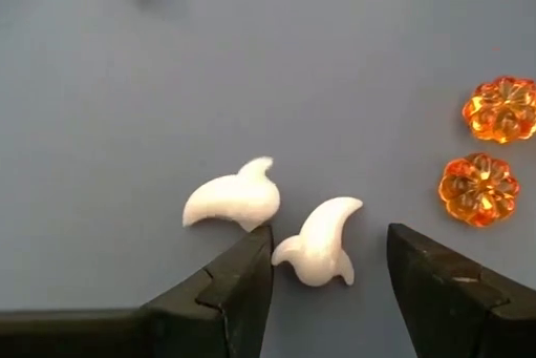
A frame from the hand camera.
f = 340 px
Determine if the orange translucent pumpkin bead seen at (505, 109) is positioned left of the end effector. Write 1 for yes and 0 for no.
0
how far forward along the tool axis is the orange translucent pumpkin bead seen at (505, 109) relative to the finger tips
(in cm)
1.6 cm
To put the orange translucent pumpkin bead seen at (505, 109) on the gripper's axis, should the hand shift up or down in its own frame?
up
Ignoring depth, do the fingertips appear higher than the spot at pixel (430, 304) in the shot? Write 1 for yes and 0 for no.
1
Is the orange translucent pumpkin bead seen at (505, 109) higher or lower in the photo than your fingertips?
higher
